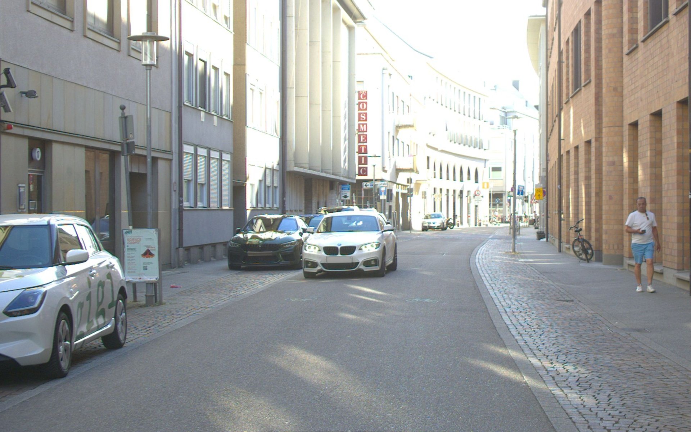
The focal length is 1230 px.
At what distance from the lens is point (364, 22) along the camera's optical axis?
222ft

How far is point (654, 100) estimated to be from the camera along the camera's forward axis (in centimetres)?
2688

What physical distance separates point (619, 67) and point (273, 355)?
21653 millimetres

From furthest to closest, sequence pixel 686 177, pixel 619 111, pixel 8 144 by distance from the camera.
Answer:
pixel 619 111 → pixel 686 177 → pixel 8 144

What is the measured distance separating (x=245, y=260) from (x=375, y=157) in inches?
1493

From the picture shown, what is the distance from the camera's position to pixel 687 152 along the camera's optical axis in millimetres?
23103

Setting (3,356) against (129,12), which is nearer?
(3,356)

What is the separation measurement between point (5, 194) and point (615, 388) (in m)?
12.1

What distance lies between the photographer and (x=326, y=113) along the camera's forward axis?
2166 inches

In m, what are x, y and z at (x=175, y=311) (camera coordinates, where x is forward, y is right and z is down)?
(18.21, -2.48, 1.47)

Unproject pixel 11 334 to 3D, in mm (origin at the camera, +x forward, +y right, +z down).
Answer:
(10374, -2788, 1031)

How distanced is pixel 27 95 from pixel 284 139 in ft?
83.2

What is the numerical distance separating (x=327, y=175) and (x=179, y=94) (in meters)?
28.8

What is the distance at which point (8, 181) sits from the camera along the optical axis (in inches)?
781

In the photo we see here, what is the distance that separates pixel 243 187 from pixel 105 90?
1591cm

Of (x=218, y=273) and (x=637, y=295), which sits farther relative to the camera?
(x=218, y=273)

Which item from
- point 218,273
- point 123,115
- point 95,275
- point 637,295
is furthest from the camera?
point 218,273

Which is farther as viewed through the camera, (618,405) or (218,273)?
(218,273)

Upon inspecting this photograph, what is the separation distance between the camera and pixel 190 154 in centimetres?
3120

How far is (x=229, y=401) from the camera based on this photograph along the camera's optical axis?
30.6 feet

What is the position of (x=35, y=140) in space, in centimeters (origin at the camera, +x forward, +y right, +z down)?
(2088, -521, -119)

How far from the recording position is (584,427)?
8.54m

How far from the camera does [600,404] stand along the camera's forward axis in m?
9.62
